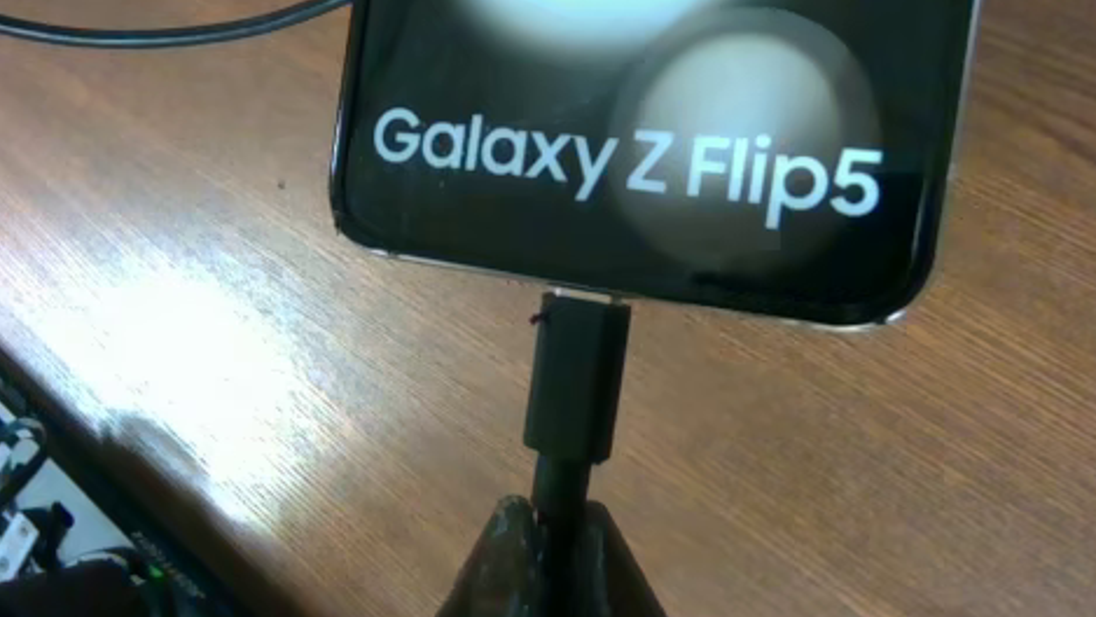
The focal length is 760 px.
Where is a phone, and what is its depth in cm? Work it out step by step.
Location: (660, 38)
Opposite edges: (357, 0), (960, 89)
Size in the image = √((960 − 357)² + (89 − 0)²) = 610 px
Physical size ≈ 6.6 cm
Depth = focal length × physical size / size in the image = 760 × 6.6 / 610 = 8.2 cm
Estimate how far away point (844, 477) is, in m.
0.27
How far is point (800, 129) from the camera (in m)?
0.08
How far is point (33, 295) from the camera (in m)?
0.40
